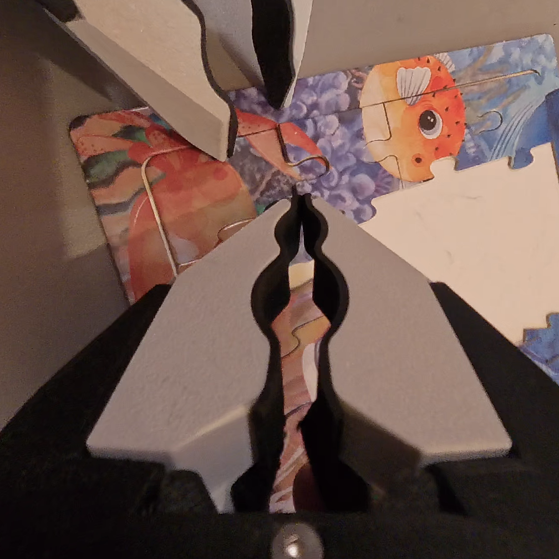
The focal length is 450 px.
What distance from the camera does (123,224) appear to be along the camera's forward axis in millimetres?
136

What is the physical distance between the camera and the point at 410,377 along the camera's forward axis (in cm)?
7.5

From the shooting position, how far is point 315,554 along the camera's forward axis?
5.4 cm

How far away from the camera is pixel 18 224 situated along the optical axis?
12.6 centimetres

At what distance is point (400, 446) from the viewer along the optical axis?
67mm

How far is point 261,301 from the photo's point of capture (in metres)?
0.096

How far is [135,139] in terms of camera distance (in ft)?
0.442

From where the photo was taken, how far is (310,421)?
165mm

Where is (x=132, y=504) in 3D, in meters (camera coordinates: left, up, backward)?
(0.018, -0.028, -0.061)

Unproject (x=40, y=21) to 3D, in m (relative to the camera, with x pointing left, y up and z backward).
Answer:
(0.066, 0.072, -0.123)

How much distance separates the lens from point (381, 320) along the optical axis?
0.282 ft

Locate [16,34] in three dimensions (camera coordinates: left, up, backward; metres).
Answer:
(0.072, 0.068, -0.121)
